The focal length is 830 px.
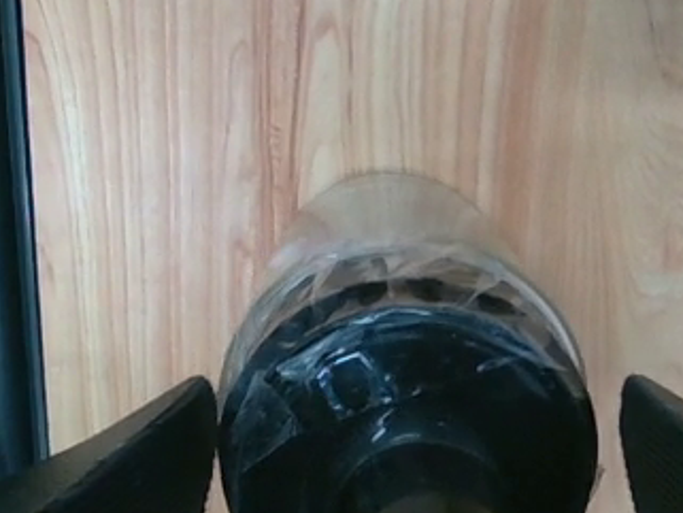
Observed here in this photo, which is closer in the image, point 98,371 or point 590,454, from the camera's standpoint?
point 590,454

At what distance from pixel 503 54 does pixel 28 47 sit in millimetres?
118

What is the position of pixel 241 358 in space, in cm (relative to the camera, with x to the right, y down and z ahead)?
(-1.5, 1.6, 12.7)

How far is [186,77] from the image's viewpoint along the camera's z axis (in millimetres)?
213

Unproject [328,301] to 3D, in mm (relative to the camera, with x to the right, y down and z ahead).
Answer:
(-2, 6, 120)

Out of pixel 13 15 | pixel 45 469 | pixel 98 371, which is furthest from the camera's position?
pixel 98 371

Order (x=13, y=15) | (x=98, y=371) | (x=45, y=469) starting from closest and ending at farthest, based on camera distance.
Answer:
(x=45, y=469), (x=13, y=15), (x=98, y=371)

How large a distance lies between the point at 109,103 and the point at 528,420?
5.78 inches

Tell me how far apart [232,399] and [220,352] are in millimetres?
112

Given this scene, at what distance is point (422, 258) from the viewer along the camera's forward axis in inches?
5.05

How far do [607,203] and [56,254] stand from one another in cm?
14.7

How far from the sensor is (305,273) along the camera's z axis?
0.438 feet

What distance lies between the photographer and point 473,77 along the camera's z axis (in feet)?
0.69

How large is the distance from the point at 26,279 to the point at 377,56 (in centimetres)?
11.0

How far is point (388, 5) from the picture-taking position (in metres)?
0.21

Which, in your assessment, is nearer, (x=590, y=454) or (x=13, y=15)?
(x=590, y=454)

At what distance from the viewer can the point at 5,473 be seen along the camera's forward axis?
0.24m

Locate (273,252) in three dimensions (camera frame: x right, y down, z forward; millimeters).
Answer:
(-18, -1, 223)

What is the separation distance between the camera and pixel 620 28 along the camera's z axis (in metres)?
0.20

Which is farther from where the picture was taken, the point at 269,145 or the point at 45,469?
the point at 269,145

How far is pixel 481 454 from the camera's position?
0.11 metres

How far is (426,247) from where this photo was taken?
13.5 cm
